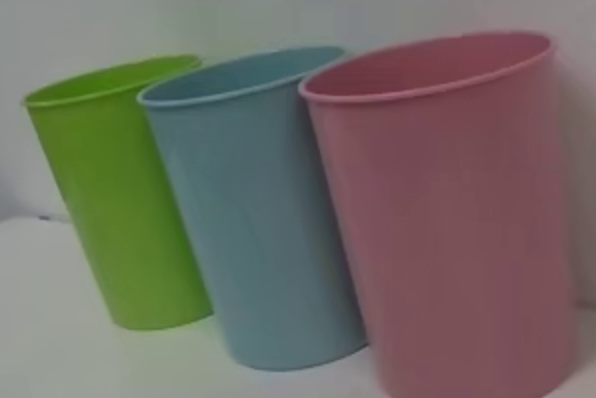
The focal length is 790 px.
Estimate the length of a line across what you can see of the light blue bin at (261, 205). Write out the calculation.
Actual size ≈ 26.4 cm
Opposite edges: (241, 58), (265, 371)
Apparent size = √((265 − 241)² + (371 − 58)²) = 314 px
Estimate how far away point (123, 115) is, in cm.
64.5
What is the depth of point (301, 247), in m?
0.575
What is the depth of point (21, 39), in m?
0.964
